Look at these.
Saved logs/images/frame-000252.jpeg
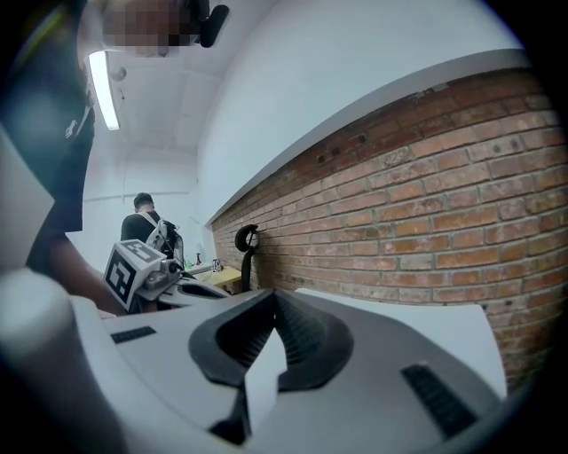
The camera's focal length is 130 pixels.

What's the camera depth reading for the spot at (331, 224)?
21.5 inches
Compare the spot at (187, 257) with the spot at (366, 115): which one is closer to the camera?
the spot at (366, 115)
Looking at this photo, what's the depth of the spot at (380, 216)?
15.6 inches
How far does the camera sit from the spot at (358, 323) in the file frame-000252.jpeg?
2.2 inches
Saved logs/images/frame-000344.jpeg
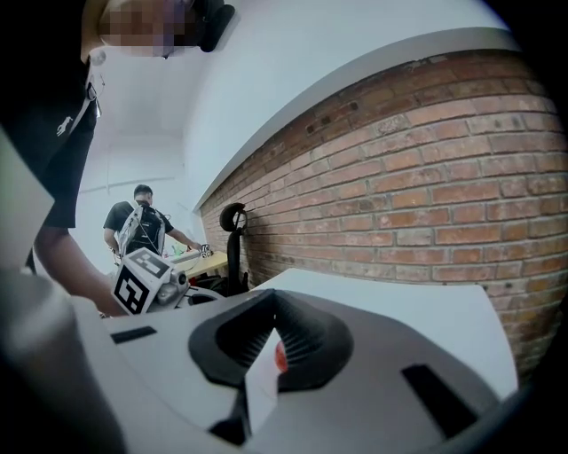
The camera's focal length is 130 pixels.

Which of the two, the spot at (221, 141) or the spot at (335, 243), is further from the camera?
the spot at (221, 141)
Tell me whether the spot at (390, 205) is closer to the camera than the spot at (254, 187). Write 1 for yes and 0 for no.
1
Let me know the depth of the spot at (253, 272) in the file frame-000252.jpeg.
43.5 inches
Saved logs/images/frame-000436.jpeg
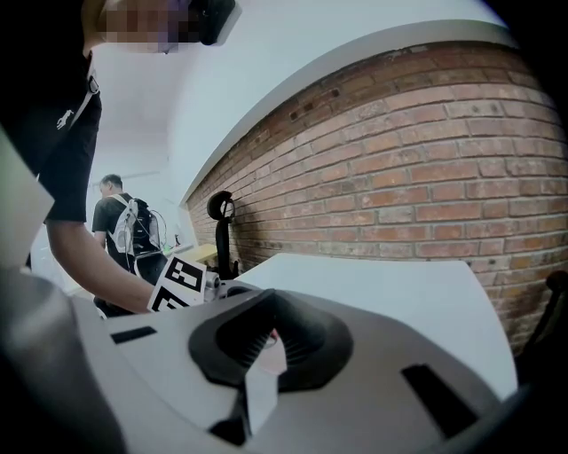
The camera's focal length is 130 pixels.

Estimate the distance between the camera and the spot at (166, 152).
67.1 inches
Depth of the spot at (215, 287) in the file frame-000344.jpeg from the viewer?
28.4 inches
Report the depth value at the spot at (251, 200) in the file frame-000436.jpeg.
30.8 inches
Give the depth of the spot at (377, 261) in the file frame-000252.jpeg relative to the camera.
16.2 inches
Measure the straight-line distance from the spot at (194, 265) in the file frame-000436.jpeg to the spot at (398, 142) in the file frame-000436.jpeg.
22.4 inches
